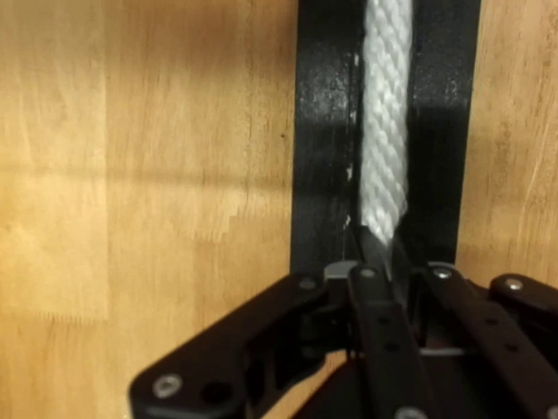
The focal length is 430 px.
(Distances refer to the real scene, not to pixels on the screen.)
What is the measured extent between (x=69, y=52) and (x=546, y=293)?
26.2 cm

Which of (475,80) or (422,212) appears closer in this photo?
(422,212)

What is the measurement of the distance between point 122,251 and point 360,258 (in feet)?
0.565

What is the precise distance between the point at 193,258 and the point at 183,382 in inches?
6.77

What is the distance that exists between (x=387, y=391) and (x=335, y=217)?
0.105m

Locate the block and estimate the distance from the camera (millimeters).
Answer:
(327,145), 170 millimeters

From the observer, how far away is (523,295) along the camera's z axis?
11.1cm

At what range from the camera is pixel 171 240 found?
0.840 ft

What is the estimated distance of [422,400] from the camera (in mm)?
70

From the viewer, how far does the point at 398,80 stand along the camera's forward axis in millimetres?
158

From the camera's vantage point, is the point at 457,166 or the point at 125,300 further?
the point at 125,300

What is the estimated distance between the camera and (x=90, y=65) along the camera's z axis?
249 mm

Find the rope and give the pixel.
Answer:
[387, 116]

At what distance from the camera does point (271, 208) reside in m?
0.239

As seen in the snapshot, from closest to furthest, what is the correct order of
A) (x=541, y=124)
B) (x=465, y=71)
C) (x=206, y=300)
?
(x=465, y=71)
(x=541, y=124)
(x=206, y=300)

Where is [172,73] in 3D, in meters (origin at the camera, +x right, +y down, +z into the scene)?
(-0.058, -0.075, 0.239)

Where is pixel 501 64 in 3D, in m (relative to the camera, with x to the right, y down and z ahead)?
(0.108, -0.070, 0.201)

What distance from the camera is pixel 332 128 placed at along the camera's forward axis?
16.8 cm

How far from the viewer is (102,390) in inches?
11.21
